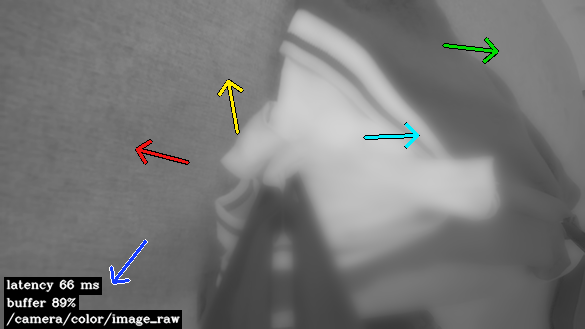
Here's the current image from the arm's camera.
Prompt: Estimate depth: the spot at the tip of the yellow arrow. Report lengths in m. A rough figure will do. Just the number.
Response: 0.10

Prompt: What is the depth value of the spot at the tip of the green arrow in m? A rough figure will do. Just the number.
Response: 0.18

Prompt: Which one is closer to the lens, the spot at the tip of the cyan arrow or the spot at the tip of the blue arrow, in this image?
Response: spot at the tip of the blue arrow

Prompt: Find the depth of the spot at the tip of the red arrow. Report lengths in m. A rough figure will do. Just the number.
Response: 0.08

